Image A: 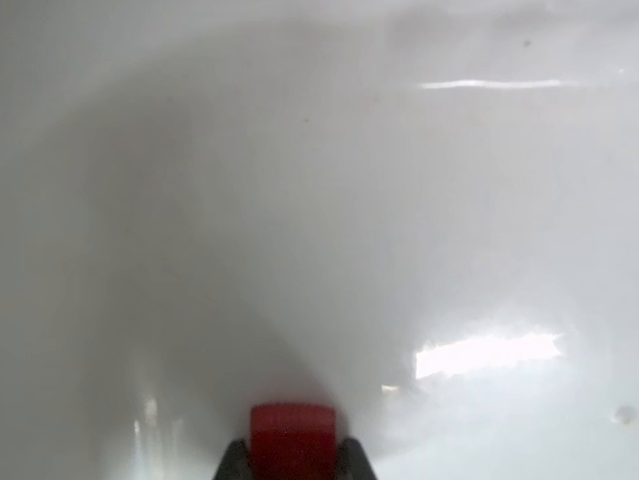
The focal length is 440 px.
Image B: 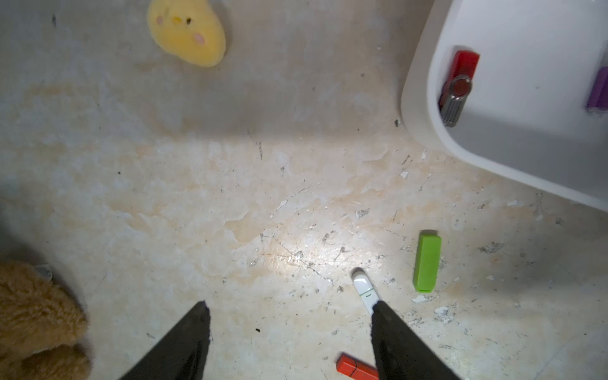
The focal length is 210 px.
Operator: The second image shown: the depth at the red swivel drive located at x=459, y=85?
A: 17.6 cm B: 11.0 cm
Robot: A: 17.6 cm
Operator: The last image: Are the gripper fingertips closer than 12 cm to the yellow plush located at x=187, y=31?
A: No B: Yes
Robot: A: No
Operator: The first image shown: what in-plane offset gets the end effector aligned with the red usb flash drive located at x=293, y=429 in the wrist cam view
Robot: Left by 0.3 cm; up by 0.7 cm
